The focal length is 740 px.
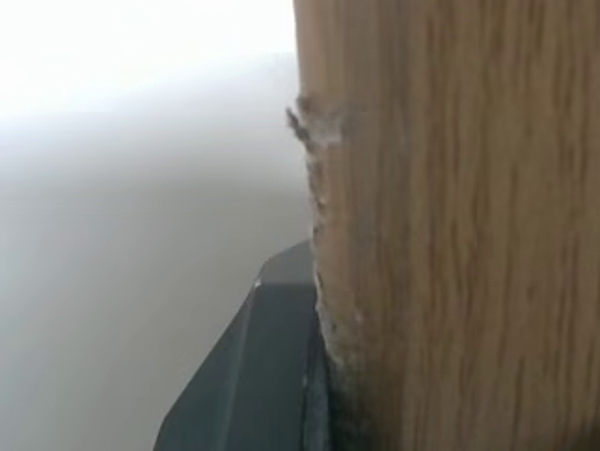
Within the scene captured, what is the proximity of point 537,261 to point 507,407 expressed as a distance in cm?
1.4

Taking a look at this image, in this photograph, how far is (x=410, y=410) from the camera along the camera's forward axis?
0.197ft

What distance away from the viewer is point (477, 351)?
2.22 inches

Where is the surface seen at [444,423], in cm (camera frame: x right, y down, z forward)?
(1.2, 1.6, 6.0)

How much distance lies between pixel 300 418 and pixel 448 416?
12 millimetres

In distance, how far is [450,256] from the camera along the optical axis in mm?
53

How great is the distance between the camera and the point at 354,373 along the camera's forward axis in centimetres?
6.1

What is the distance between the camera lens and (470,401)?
5.9 cm

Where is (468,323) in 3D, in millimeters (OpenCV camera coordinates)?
(13, 7, 55)

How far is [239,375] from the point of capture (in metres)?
0.06

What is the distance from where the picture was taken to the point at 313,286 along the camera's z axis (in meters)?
0.07

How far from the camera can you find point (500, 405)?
0.193 ft

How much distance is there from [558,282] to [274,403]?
24 millimetres

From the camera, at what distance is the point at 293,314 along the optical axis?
67 millimetres

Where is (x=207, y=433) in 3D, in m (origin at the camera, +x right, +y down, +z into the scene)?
(-0.007, 0.016, 0.059)

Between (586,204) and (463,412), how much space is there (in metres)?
0.02
